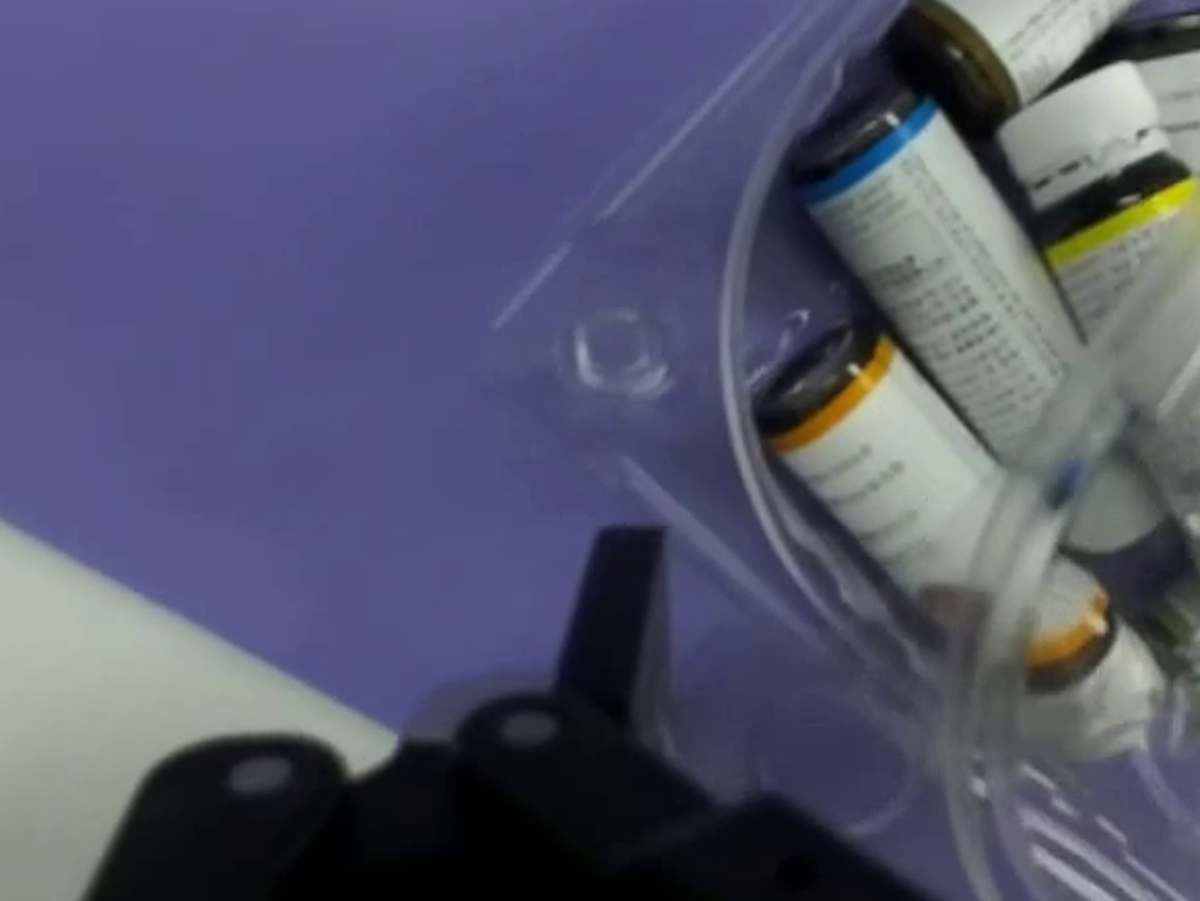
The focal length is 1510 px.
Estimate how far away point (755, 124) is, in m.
0.231
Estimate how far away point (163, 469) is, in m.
0.215
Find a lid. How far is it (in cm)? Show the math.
Pixel: (1083, 128)
Opposite edges: (1009, 168), (1154, 99)
Size in pixels = sqrt((1154 - 1009)^2 + (168 - 99)^2) = 161 px
True size: about 2.3 cm
Depth = focal length * true size / size in pixels = 1510 * 2.3 / 161 = 21.6 cm
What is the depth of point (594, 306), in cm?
22.8
